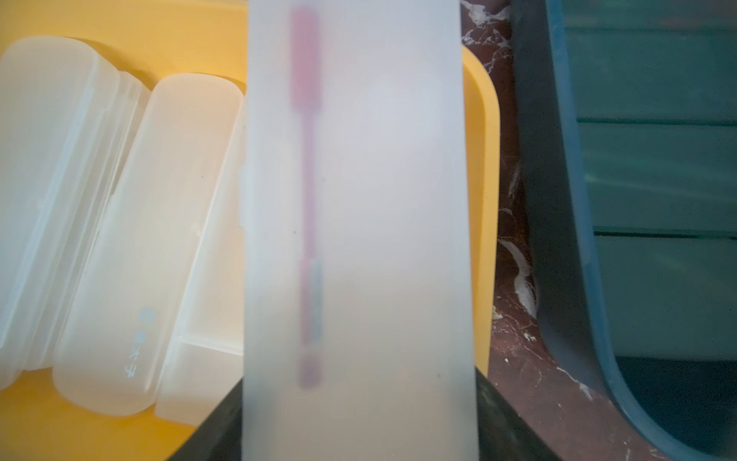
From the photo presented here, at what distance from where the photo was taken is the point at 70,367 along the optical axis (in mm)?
159

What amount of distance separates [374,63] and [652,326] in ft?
0.704

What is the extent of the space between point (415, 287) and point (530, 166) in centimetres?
15.4

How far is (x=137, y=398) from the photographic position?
15.4 centimetres

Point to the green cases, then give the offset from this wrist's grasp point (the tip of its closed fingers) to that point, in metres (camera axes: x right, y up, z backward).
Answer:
(657, 179), offset (0.196, 0.080, -0.077)

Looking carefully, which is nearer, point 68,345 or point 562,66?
point 562,66

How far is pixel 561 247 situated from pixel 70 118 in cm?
30.6

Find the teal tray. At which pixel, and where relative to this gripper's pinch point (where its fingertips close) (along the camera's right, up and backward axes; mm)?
[559, 239], offset (107, 45, -46)

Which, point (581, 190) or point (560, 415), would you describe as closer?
point (581, 190)

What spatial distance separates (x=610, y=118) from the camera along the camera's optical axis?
179 mm

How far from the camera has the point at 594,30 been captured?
0.193 metres

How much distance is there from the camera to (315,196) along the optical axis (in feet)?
0.255

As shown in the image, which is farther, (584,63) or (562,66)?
(584,63)

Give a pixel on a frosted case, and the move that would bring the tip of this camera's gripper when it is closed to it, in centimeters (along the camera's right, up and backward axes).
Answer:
[379,200], offset (0.5, 5.8, 1.7)

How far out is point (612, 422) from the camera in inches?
6.91

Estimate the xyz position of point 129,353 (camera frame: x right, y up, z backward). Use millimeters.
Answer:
(-144, -73, -159)

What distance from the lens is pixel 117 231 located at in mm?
176

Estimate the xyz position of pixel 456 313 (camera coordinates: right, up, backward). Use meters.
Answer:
(0.028, -0.024, -0.077)

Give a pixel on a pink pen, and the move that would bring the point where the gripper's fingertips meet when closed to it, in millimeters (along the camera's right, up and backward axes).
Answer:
[308, 160], offset (-17, 70, 17)

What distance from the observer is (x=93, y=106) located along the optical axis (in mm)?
172

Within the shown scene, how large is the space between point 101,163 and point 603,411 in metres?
0.379
